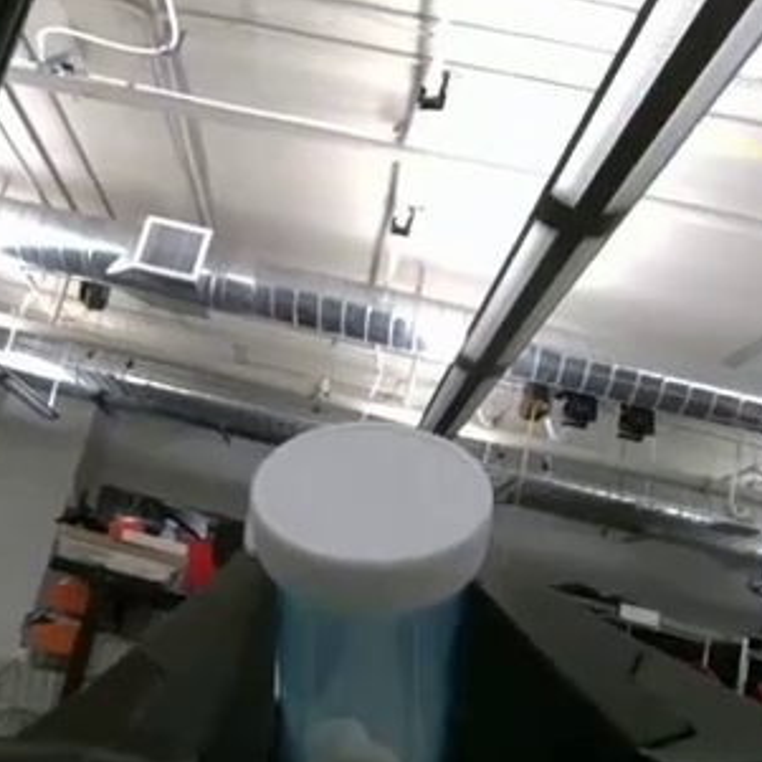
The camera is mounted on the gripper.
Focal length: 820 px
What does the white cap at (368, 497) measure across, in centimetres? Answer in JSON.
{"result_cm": 2.3}

